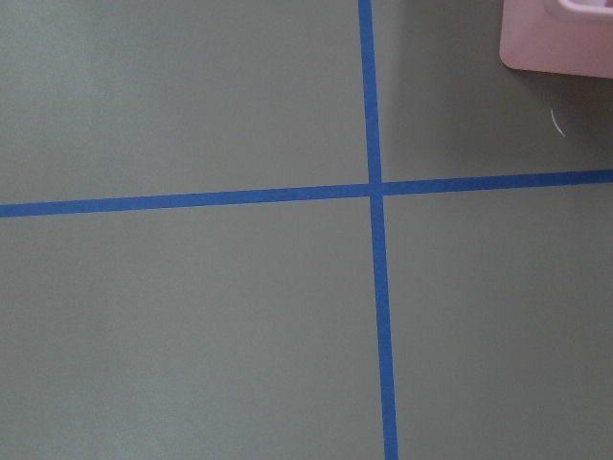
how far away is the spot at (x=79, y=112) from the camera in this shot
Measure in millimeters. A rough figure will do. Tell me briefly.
Roughly 344 mm.
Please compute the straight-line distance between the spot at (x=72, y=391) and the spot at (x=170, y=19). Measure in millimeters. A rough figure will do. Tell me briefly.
Roughly 297 mm.
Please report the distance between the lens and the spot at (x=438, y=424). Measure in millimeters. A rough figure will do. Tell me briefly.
The spot at (x=438, y=424) sits about 332 mm away.
